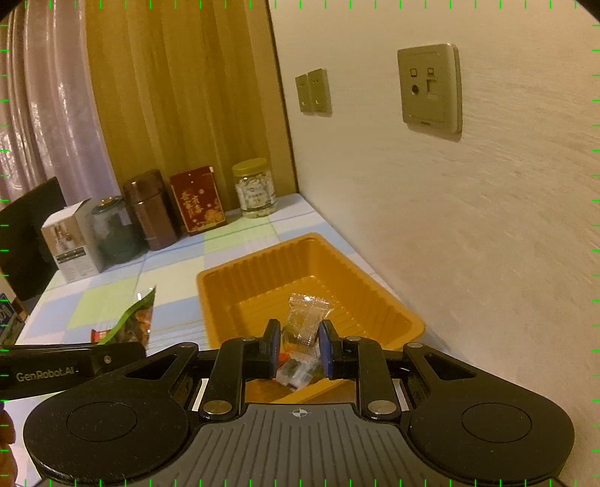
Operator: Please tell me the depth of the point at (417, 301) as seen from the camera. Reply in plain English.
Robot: The picture puts the point at (417, 301) at a depth of 36.0cm.
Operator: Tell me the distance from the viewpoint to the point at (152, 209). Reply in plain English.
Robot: The point at (152, 209) is at a depth of 63.0cm.
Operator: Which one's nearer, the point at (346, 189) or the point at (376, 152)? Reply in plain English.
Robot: Of the point at (376, 152) and the point at (346, 189), the one nearer the lens is the point at (376, 152).
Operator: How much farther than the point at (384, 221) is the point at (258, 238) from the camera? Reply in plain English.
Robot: The point at (258, 238) is farther from the camera than the point at (384, 221) by 23.6cm.
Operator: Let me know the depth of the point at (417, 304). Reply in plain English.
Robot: By my estimate, the point at (417, 304) is 36.0cm from the camera.
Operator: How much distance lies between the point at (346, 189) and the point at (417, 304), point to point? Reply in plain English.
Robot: The point at (417, 304) lies at a distance from the point at (346, 189) of about 24.3cm.
